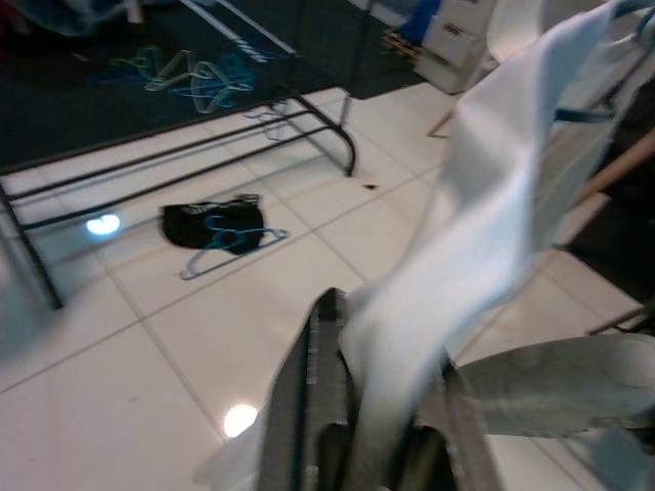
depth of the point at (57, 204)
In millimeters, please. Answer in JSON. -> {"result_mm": 1061}
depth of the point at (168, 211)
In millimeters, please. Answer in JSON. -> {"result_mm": 1135}
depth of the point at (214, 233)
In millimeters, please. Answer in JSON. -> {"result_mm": 1133}
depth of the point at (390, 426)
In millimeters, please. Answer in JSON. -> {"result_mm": 67}
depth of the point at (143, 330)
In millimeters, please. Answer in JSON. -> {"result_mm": 920}
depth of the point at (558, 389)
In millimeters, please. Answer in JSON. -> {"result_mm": 413}
